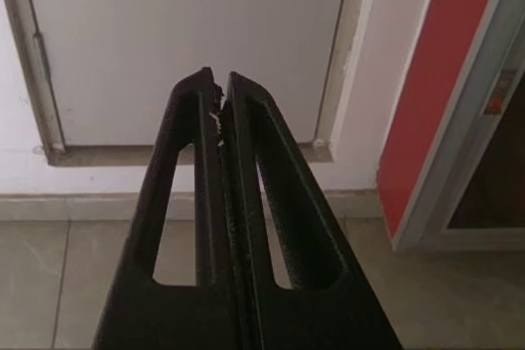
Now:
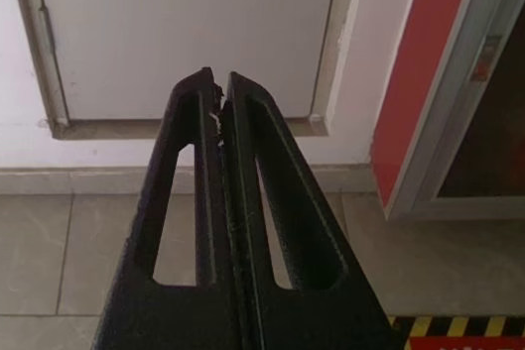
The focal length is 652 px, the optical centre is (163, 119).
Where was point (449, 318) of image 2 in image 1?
out of view
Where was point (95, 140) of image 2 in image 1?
[92, 166]
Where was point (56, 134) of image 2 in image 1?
[51, 160]
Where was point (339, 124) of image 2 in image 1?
[344, 150]
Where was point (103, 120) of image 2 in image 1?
[101, 146]
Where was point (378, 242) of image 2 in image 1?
[385, 271]
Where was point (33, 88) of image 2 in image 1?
[27, 115]
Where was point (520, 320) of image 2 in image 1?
out of view
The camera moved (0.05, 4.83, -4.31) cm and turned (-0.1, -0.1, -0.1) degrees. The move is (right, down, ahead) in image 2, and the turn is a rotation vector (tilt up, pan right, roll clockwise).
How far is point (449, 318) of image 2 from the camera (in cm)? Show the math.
Match in image 1: out of view, so can't triangulate
Depth by eye ≈ 123.6 cm
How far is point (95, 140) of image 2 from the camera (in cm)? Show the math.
Match in image 1: (92, 166)
Lens distortion: small
Corrected for the turn = (92, 166) rotated by (0.1, 0.1, 0.1) degrees = (93, 165)
Disparity in y = 165 - 140 = 25 px
Pixels from centre = 165 - 119 = 46 px
Depth = (focal length * move down - pixels from centre * move ahead) / disparity = (652 * 4.83 - 46 * (-4.31)) / 25 = (3149.16 - (-198.26)) / 25 = 3347.42 / 25 = 133.9 cm
